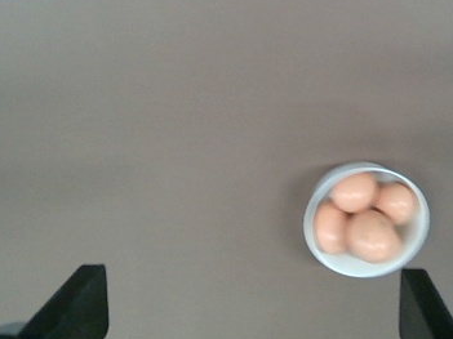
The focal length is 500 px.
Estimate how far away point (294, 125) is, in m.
0.501
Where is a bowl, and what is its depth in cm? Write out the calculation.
Pixel: (343, 263)
Edge pixels: (311, 198), (420, 245)
Size in the image = sqrt((420 - 311)**2 + (245 - 198)**2) = 119 px
Physical size ~ 11.8 cm
Depth = focal length * physical size / size in the image = 500 * 11.8 / 119 = 49.6 cm
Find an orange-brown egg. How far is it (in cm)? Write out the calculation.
Pixel: (395, 199)
Edge pixels: (380, 187), (414, 216)
Size in the image = sqrt((414 - 380)**2 + (216 - 187)**2) = 45 px
Physical size ~ 4.2 cm
Depth = focal length * physical size / size in the image = 500 * 4.2 / 45 = 46.7 cm
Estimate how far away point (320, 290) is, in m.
0.551
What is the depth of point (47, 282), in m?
0.528
